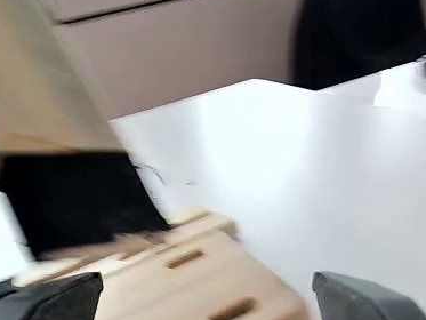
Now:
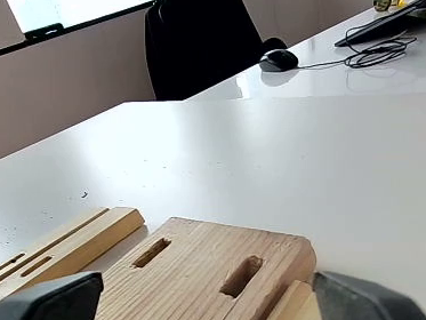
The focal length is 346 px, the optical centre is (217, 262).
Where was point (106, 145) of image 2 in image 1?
[226, 129]
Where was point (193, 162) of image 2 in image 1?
[303, 177]
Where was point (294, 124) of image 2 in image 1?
out of view
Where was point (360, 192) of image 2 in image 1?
out of view
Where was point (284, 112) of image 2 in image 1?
[424, 139]
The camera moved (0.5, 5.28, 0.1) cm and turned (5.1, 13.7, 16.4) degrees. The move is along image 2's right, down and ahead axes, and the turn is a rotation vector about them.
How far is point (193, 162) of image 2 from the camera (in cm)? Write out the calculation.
Match in image 1: (303, 177)
Lens distortion: small
Without the rotation = (303, 177) rotated by (-5.1, -13.7, -16.4) degrees = (197, 202)
Parallax in y = 202 - 162 = 40 px
Pixels from centre = 202 - 262 = -60 px
Depth = (focal length × move down - pixels from centre × move ahead) / parallax = (346 × 5.28 - (-60) × 0.1) / 40 = (1826.88 - (-6)) / 40 = 1832.88 / 40 = 45.8 cm
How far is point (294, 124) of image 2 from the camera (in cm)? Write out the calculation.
Match in image 1: out of view, so can't triangulate
Depth by eye ≈ 48.4 cm
